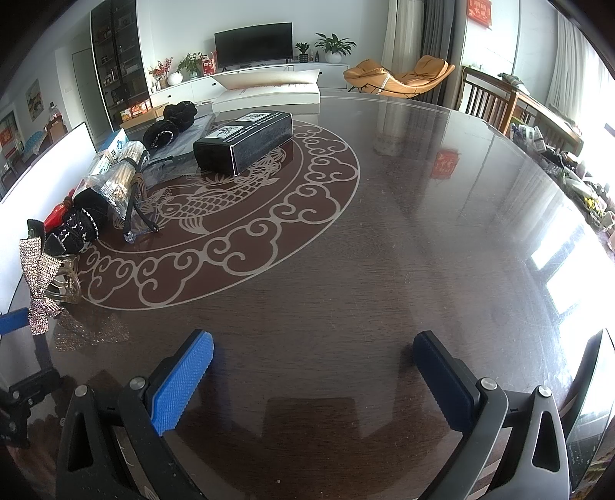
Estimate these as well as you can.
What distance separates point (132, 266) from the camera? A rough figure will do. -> Approx. 0.14 meters
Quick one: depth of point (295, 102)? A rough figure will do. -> Approx. 0.36 meters
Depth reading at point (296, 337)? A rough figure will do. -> Approx. 0.12 meters
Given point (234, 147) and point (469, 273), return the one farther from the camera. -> Point (234, 147)
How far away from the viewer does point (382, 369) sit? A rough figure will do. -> Approx. 0.11 meters
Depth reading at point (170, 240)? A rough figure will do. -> Approx. 0.16 meters
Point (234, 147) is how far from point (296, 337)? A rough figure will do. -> Approx. 0.17 meters
